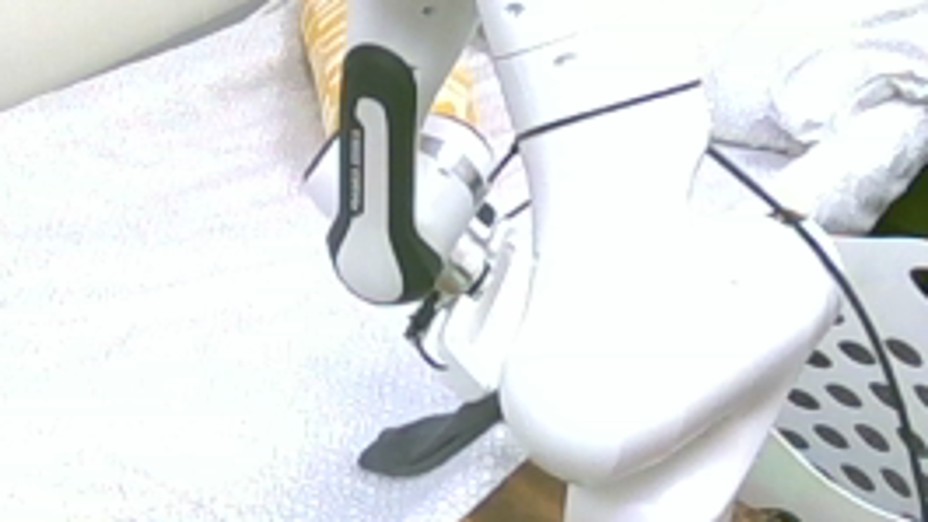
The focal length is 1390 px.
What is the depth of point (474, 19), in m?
1.005
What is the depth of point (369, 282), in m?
1.139
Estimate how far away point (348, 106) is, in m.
1.033
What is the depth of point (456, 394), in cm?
127.0
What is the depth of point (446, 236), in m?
1.152
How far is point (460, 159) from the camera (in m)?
1.167
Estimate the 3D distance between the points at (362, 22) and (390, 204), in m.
0.145
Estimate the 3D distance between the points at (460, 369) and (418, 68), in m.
0.332
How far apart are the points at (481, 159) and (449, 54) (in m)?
0.183
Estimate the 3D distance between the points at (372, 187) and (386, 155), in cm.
3.6
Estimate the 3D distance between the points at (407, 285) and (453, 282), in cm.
13.9
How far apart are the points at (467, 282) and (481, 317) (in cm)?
3.5
